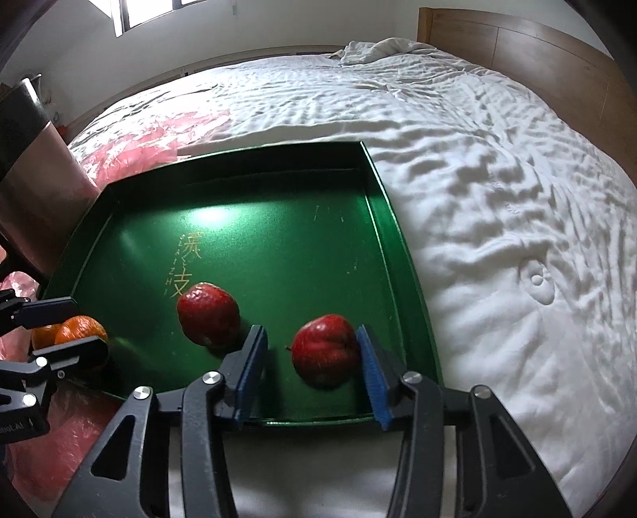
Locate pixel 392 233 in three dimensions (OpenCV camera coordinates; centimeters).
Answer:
(5.1, -2.1, 14.9)

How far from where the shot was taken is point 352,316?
14.1 centimetres

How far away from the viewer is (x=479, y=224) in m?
0.174

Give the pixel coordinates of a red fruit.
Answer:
[325,351]

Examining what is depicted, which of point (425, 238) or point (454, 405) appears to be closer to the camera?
point (454, 405)

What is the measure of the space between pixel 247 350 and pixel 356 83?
603 millimetres

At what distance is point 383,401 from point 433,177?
0.218 metres

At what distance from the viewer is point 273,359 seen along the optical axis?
0.415 ft

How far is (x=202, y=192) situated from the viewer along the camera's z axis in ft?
0.723

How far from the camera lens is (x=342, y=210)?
0.640 feet

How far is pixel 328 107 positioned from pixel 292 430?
0.417m

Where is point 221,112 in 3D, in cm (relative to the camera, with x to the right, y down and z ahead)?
(-16.3, -28.1, 36.0)

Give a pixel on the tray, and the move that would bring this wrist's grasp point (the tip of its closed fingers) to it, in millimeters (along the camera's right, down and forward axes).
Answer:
(279,239), offset (-25, -57, 50)

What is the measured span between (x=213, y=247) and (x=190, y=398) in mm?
132

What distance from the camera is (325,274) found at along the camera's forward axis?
160mm

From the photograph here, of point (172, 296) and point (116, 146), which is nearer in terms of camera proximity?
point (172, 296)

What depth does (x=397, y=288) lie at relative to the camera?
14.2 cm

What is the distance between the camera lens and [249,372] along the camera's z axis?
8.4cm

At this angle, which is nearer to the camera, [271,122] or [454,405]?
[454,405]

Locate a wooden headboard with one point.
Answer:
(538, 72)
